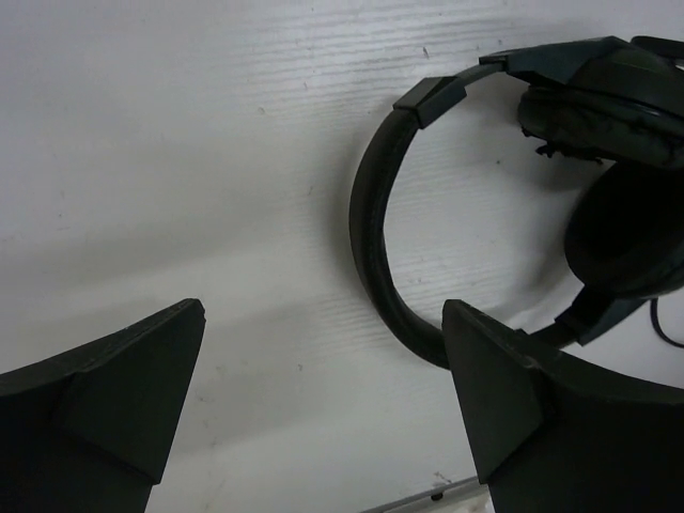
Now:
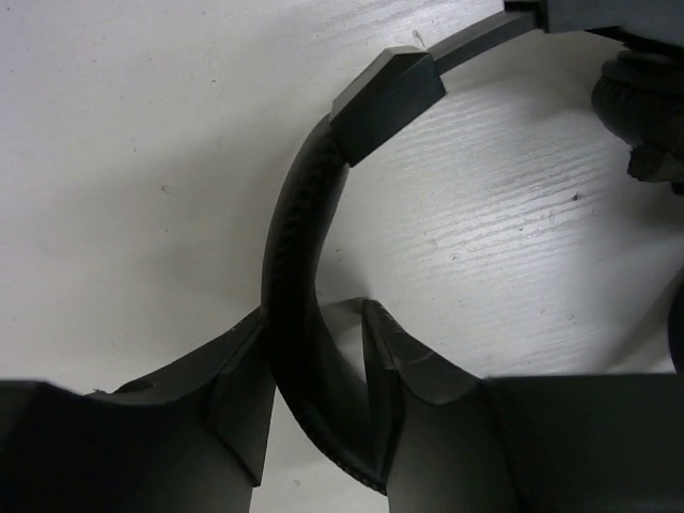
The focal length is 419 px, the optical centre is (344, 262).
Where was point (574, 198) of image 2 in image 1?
[497, 162]
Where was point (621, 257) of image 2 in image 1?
[522, 205]
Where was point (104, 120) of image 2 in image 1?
[236, 58]
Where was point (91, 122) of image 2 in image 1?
[227, 57]
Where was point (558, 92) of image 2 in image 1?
[494, 99]
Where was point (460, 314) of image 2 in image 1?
[432, 231]
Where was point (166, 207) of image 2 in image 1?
[260, 124]
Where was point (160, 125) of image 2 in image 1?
[272, 69]
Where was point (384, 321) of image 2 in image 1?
on the gripper
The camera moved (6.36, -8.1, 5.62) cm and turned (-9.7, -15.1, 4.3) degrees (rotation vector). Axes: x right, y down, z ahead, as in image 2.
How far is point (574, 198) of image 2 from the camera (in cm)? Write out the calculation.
Same point in image 1: (497, 162)
Lens distortion: small
Without the rotation = (497, 162) rotated by (9.7, 15.1, -4.3) degrees = (642, 42)
Shift in y = 42 - 198 = -156 px
Pixels from centre = 42 - 262 = -220 px
Depth = (focal length * move down - pixels from centre * move ahead) / shift = (419 * (-8.1) - (-220) * 5.62) / (-156) = (-3393.9 - (-1236.4)) / (-156) = -2157.5 / (-156) = 13.8 cm
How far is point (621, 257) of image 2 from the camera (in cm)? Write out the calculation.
Same point in image 1: (522, 205)
Lens distortion: small
Without the rotation = (522, 205) rotated by (9.7, 15.1, -4.3) degrees = (677, 92)
Shift in y = 92 - 257 = -165 px
Pixels from centre = 92 - 262 = -170 px
Depth = (focal length * move down - pixels from centre * move ahead) / shift = (419 * (-8.1) - (-170) * 5.62) / (-165) = (-3393.9 - (-955.4)) / (-165) = -2438.5 / (-165) = 14.8 cm
